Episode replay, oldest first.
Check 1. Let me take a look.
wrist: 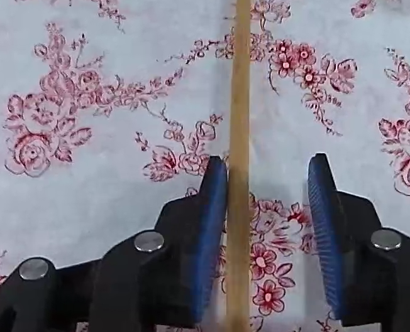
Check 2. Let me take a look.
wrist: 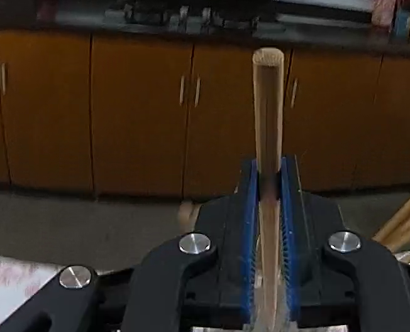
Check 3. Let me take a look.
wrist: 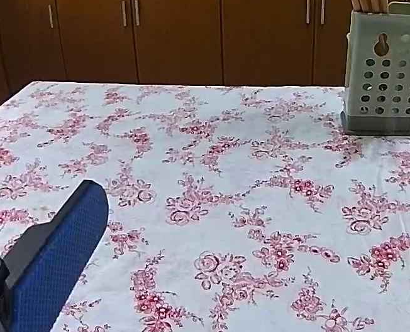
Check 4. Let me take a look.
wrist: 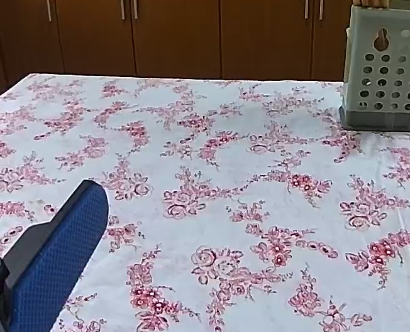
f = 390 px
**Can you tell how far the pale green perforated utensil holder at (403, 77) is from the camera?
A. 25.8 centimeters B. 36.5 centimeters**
B

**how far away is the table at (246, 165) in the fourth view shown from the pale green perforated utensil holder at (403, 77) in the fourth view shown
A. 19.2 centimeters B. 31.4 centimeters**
A

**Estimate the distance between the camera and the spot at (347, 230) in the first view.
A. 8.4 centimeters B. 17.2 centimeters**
A

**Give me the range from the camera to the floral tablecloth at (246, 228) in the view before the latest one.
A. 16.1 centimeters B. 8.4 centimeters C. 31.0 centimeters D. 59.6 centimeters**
C

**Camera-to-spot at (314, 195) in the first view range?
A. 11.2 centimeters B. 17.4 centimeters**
A

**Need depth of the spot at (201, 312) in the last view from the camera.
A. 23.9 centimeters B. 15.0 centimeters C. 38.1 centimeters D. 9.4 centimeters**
A

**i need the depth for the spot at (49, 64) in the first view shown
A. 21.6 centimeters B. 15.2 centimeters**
B

